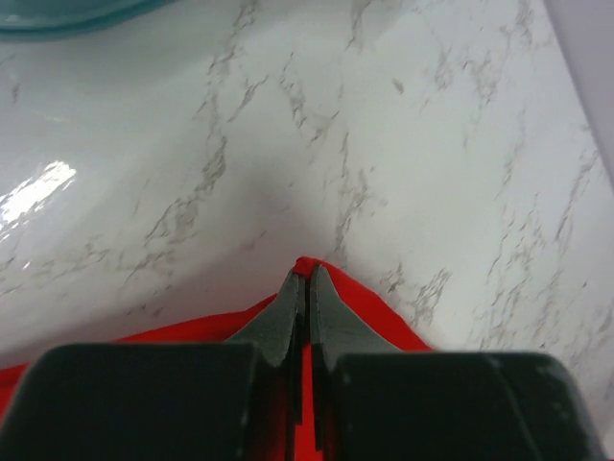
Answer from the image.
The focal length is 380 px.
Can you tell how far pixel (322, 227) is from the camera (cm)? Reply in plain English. Pixel (322, 227) appears at a camera distance of 25.2 centimetres.
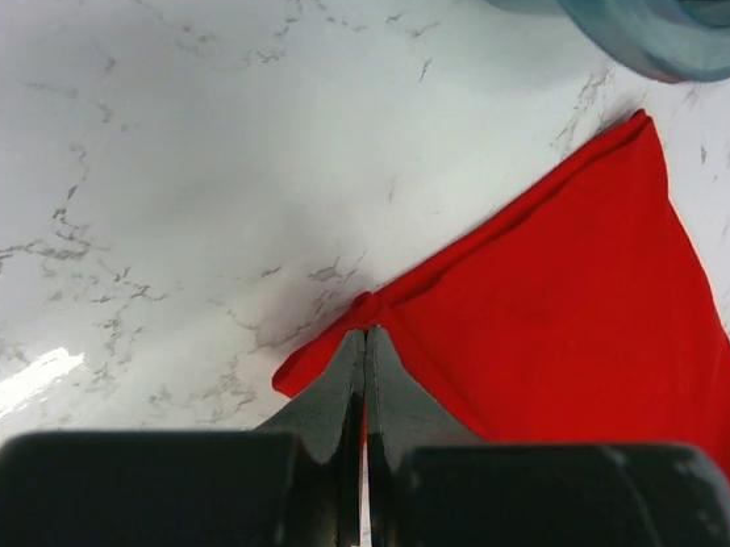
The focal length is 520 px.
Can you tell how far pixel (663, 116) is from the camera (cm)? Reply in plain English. Pixel (663, 116) appears at a camera distance of 27.9 centimetres.
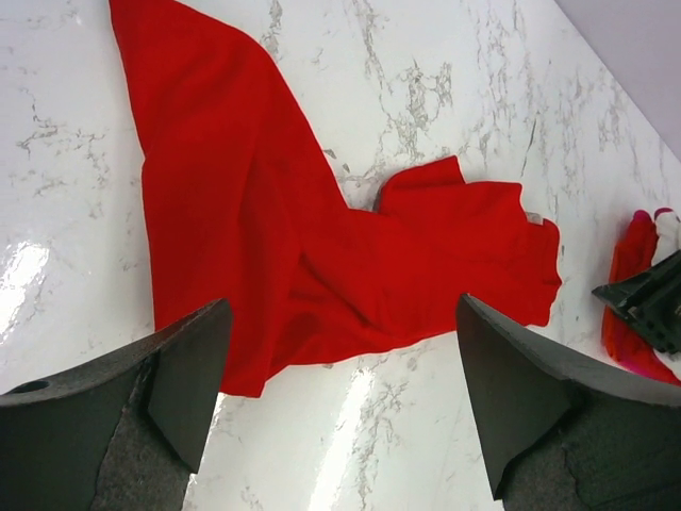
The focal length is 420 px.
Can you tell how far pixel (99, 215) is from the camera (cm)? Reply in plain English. Pixel (99, 215) appears at a camera distance of 27.2 centimetres.
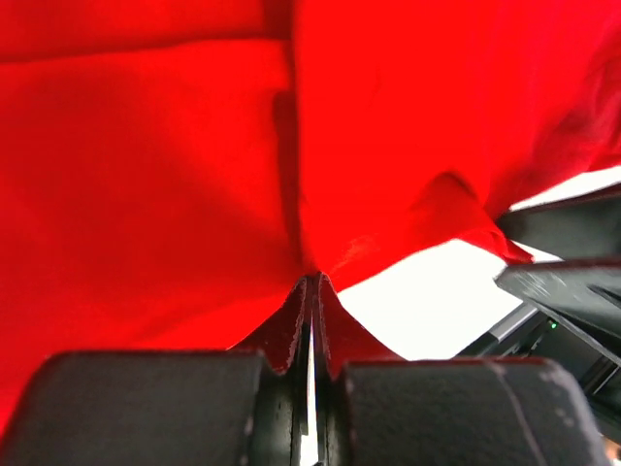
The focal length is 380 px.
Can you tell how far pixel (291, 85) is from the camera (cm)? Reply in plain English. Pixel (291, 85) appears at a camera distance of 11.8 centimetres.
